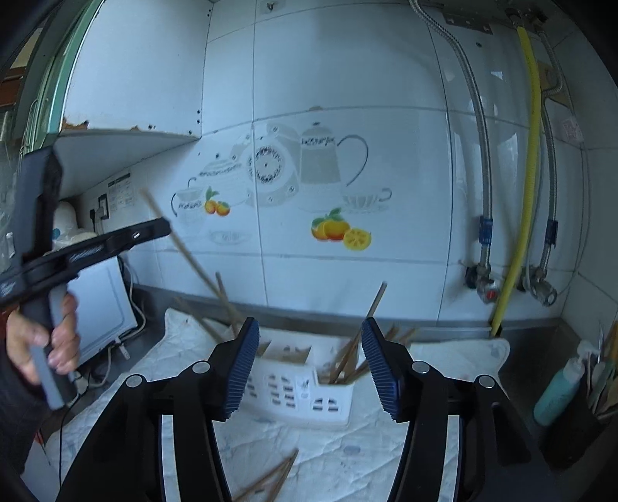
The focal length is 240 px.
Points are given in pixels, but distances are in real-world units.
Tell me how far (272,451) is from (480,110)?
571 millimetres

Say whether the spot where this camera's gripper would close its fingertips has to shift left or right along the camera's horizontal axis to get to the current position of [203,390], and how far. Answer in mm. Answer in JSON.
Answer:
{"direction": "left", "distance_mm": 36}

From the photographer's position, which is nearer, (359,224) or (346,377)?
(346,377)

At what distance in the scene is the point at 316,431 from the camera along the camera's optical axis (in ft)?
0.980

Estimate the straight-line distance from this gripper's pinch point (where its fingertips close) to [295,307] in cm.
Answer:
33.2

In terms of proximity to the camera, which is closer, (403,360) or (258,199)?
(403,360)

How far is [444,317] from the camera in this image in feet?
1.221

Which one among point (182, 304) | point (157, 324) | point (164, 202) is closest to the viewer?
point (164, 202)

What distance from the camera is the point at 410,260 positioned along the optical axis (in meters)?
0.363

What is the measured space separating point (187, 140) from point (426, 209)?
0.468 meters

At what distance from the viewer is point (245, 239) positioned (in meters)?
0.442

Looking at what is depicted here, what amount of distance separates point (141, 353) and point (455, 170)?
0.781m

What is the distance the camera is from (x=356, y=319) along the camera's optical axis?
1.366 feet

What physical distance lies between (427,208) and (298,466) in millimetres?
425

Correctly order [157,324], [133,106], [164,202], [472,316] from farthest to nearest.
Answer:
[157,324], [164,202], [472,316], [133,106]

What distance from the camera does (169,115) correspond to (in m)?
0.310

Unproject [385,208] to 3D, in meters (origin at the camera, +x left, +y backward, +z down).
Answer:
(-0.120, -0.351, -0.085)

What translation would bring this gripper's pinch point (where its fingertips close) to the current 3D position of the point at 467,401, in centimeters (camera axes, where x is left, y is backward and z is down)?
(-5.4, 7.1, 1.2)

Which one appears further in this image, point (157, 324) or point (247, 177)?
point (157, 324)

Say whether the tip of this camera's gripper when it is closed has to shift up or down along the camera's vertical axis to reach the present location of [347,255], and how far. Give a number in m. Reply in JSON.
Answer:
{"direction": "up", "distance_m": 0.049}

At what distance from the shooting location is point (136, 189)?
0.501 m

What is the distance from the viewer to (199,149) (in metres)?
0.411

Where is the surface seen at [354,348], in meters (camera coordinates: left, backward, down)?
(-0.062, -0.298, 0.113)

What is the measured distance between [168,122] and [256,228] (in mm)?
265

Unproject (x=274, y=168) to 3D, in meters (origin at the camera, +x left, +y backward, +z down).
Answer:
(0.057, -0.382, -0.161)

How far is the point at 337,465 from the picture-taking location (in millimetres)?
236

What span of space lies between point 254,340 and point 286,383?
212 millimetres
